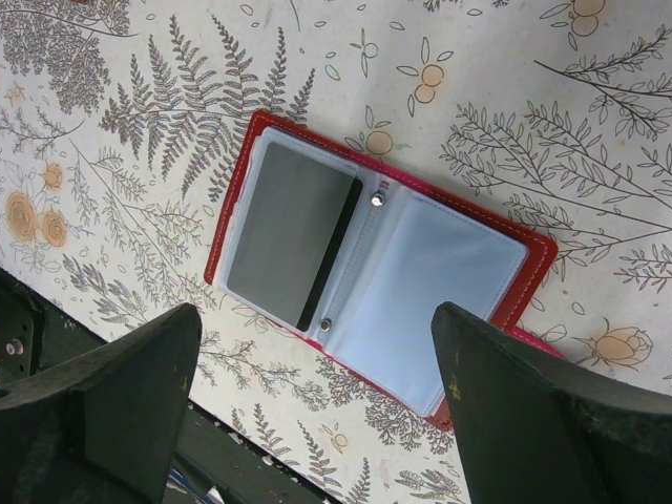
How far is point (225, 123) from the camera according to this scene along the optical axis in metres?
0.25

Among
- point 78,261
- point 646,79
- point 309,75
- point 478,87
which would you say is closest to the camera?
point 646,79

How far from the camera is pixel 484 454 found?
4.13 inches

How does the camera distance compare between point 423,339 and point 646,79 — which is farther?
point 423,339

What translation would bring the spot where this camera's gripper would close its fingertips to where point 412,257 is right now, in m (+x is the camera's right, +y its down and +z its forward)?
(0.041, -0.017, 0.060)

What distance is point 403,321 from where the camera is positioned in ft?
0.70

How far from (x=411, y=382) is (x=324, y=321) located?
2.03 inches

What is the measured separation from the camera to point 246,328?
0.878ft

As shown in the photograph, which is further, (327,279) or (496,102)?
(327,279)

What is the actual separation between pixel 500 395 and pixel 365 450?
0.17 m

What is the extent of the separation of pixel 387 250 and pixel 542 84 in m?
0.09

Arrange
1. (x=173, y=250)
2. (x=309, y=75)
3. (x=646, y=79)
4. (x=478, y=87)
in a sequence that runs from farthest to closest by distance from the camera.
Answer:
1. (x=173, y=250)
2. (x=309, y=75)
3. (x=478, y=87)
4. (x=646, y=79)

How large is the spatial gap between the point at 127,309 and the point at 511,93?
0.27 m

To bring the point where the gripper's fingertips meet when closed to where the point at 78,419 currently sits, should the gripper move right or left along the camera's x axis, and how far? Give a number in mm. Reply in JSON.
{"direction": "left", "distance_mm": 36}

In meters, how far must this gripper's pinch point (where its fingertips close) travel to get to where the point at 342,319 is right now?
0.08

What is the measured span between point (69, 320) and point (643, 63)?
38.1cm

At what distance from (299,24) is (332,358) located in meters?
0.17

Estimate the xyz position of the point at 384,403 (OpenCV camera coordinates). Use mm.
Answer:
(25, 79, 237)

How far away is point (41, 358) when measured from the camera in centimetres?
36.4

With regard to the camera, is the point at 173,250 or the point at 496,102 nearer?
the point at 496,102

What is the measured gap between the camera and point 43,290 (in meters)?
0.35

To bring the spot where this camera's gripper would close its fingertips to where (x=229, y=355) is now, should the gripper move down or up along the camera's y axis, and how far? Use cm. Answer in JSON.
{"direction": "down", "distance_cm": 4.4}

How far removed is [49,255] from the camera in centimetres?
33.6

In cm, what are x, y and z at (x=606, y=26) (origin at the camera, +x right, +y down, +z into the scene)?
(10.0, -8.3, 17.1)

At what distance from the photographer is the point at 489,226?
0.642 feet

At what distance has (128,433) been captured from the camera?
92mm

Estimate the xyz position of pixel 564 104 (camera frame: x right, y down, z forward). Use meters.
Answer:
(0.089, -0.058, 0.181)
